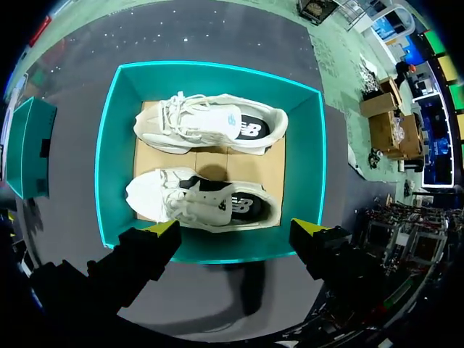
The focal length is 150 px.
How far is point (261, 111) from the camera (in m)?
0.27
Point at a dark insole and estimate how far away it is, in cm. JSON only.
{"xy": [254, 130], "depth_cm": 29.1}
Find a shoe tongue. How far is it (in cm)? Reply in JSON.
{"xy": [221, 119], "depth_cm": 24.7}
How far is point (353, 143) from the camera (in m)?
1.44
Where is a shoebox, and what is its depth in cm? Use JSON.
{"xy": [295, 159], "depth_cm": 32.3}
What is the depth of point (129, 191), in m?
0.24
